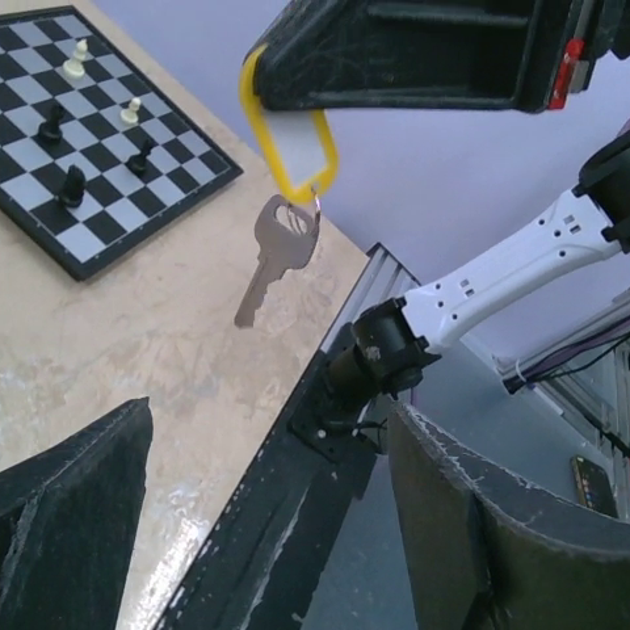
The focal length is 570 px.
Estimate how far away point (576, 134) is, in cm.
69.5
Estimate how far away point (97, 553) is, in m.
0.11
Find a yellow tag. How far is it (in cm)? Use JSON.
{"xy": [292, 131], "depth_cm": 15.7}
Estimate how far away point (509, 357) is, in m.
0.90
